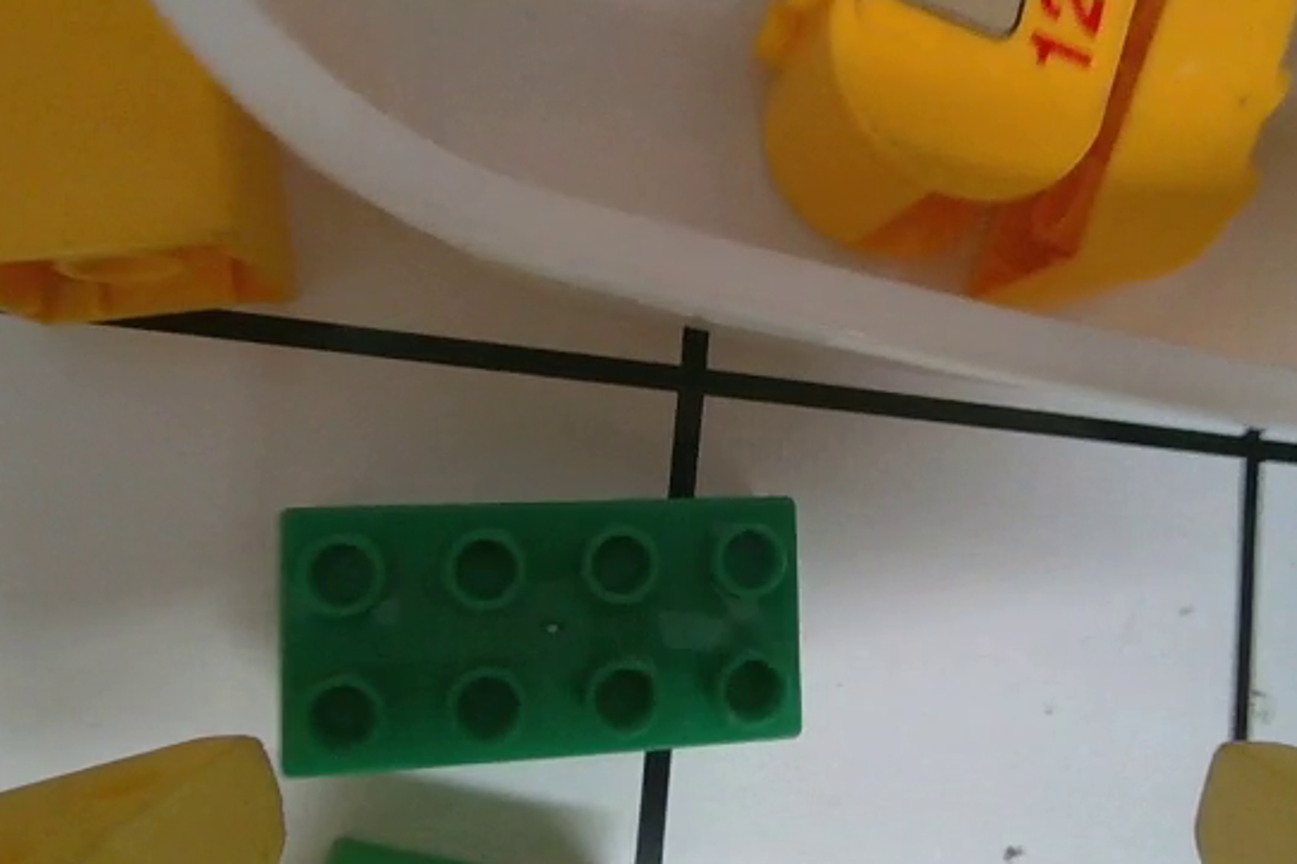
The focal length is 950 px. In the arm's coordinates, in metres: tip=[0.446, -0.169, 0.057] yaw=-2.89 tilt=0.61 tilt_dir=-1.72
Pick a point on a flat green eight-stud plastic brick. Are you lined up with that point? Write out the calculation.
Flat green eight-stud plastic brick: pixel (539, 635)
Where the gripper would land if it went straight down: (685, 735)
Offset right in the picture ≈ -0.018 m
Offset up in the picture ≈ 0.013 m
Picture right, in the arm's axes = (cos(yaw), sin(yaw)) = (cos(-2.89), sin(-2.89)) = (-0.969, -0.249)
Picture up, in the arm's axes = (-sin(yaw), cos(yaw)) = (0.249, -0.969)
Move = offset right · picture right + offset up · picture up = -0.018 · (-0.969, -0.249) + 0.013 · (0.249, -0.969) = (0.021, -0.008) m
Goal = tip + move = (0.446, -0.169) + (0.021, -0.008) = (0.467, -0.177) m
Length of the move = √(0.021² + (-0.008)²) = 0.022 m
Lined up (within 0.02 m)? 0.022 ≥ 0.02, so no
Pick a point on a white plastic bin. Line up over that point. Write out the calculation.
White plastic bin: pixel (565, 247)
Where the gripper would land if it went straight down: (685, 735)
Offset right in the picture ≈ -0.020 m
Offset up in the picture ≈ 0.048 m
Picture right, in the arm's axes = (cos(yaw), sin(yaw)) = (cos(-2.89), sin(-2.89)) = (-0.969, -0.249)
Picture up, in the arm's axes = (-sin(yaw), cos(yaw)) = (0.249, -0.969)
Move = offset right · picture right + offset up · picture up = -0.020 · (-0.969, -0.249) + 0.048 · (0.249, -0.969) = (0.031, -0.042) m
Goal = tip + move = (0.446, -0.169) + (0.031, -0.042) = (0.477, -0.211) m
Length of the move = √(0.031² + (-0.042)²) = 0.052 m
Already lined up (within 0.02 m)? 0.052 ≥ 0.02, so no
